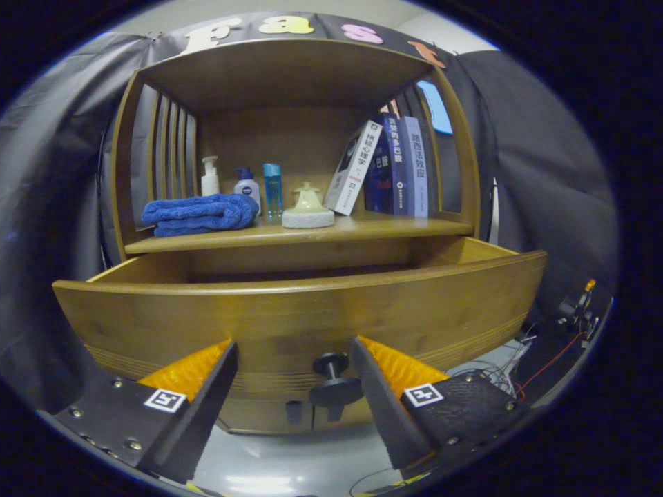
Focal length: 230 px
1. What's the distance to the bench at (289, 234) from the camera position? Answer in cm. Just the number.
26.6
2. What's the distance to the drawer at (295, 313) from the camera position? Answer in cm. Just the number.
13.4
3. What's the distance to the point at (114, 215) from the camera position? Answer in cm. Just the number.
19.4
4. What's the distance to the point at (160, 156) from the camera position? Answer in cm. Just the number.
31.4
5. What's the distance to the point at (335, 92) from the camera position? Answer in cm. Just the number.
44.8
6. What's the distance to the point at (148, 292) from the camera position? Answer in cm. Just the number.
11.4
